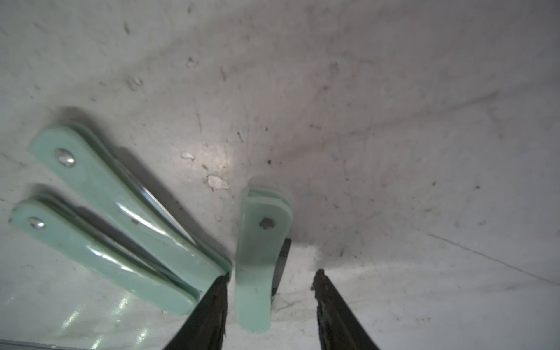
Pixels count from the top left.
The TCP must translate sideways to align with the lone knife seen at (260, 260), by 7 millimetres to the left.
